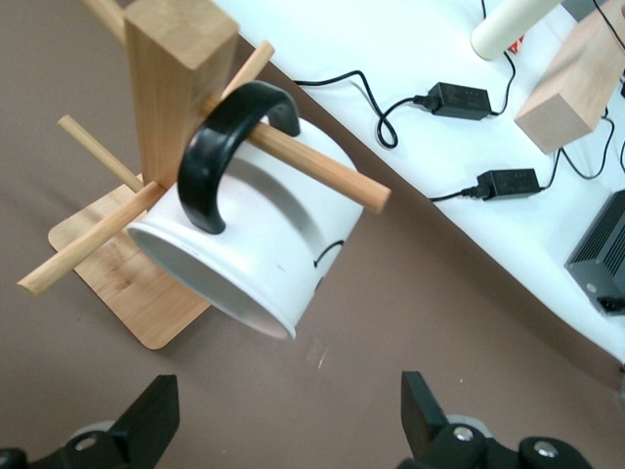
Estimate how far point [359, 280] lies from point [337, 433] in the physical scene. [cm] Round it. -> 18 centimetres or so.
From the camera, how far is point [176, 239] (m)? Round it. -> Maybe 0.14 metres.
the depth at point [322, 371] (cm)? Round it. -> Roughly 45 centimetres.
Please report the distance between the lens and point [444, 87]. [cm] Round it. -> Depth: 62 centimetres.
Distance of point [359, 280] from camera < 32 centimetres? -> No.
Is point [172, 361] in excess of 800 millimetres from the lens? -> No.
